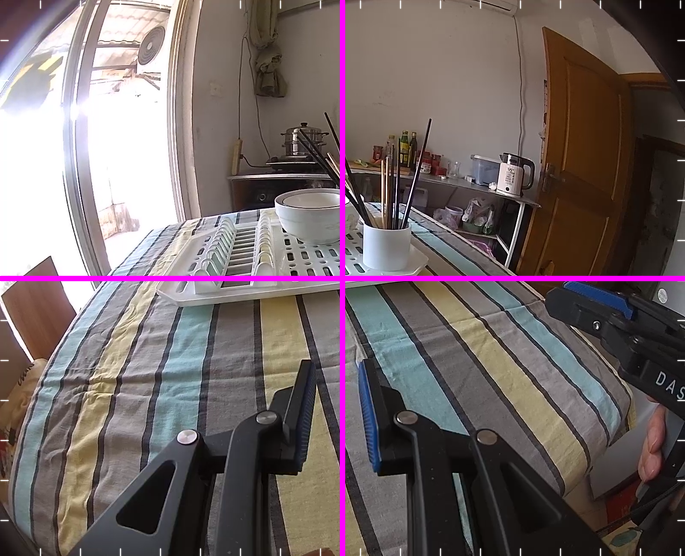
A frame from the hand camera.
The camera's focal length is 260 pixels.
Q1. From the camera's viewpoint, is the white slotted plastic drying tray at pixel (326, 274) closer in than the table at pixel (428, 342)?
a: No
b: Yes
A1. a

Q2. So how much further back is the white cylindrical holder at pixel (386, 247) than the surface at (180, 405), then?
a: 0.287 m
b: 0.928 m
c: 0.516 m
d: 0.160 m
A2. d

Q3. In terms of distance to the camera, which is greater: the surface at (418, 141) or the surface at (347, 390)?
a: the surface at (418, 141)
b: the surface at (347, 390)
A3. a

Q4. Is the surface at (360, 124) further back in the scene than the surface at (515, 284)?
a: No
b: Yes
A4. b

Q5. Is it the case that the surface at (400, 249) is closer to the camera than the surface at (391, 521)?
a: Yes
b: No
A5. b

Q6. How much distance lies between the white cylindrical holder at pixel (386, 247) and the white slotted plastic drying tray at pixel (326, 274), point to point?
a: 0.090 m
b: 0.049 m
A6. a

